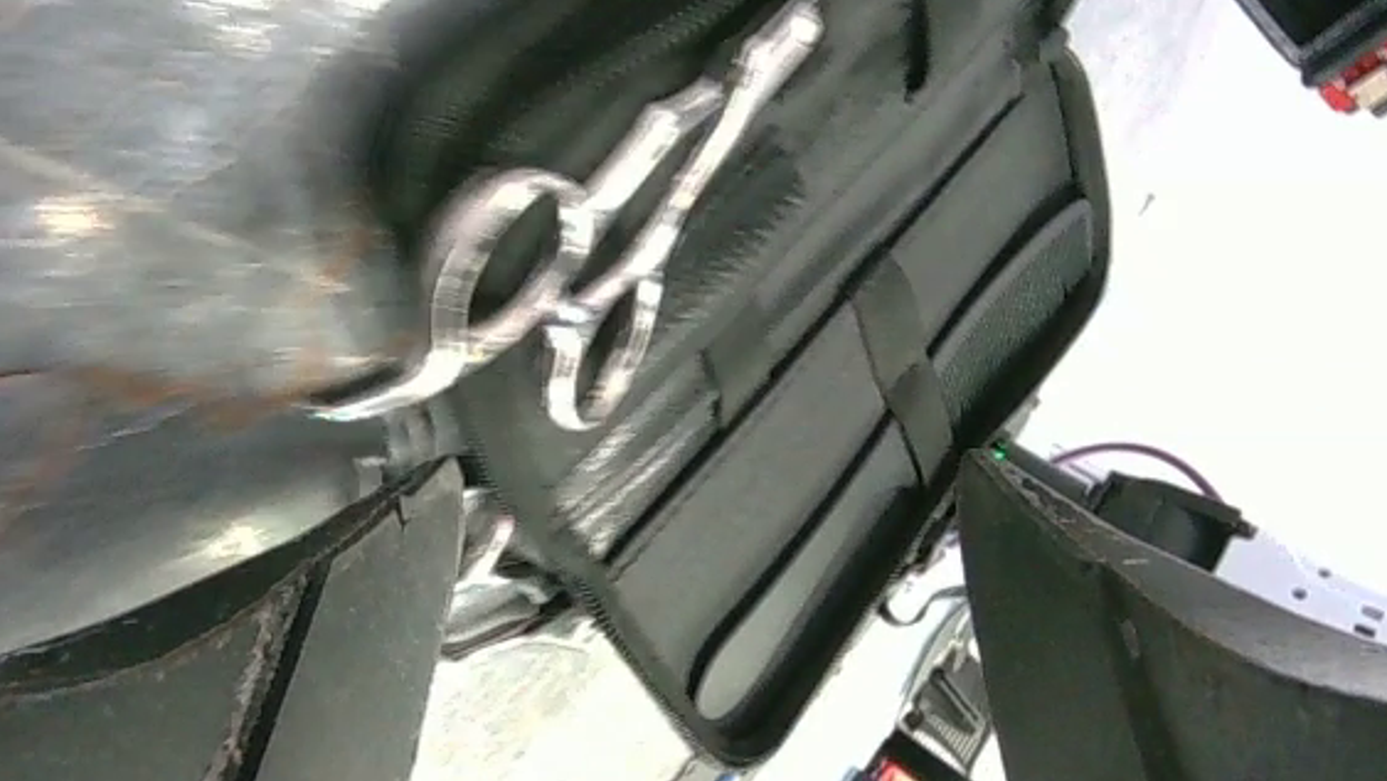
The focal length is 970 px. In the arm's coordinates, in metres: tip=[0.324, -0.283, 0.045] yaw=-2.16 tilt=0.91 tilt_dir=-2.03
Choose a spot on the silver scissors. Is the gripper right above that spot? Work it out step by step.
Silver scissors: at (582, 259)
Spot straight below the gripper: (570, 387)
Gap right in the picture ~ 0.004 m
Gap up in the picture ~ 0.025 m
Picture right, in the arm's axes = (cos(yaw), sin(yaw)) = (cos(-2.16), sin(-2.16)) = (-0.556, -0.831)
Picture up, in the arm's axes = (-sin(yaw), cos(yaw)) = (0.831, -0.556)
Move = gap right * picture right + gap up * picture up = 0.004 * (-0.556, -0.831) + 0.025 * (0.831, -0.556) = (0.019, -0.017) m
Goal = tip + move = (0.324, -0.283) + (0.019, -0.017) = (0.343, -0.300) m
Length of the move = sqrt(0.019**2 + (-0.017)**2) = 0.025 m
Lined up (within 0.02 m)? 0.025 >= 0.02, so no
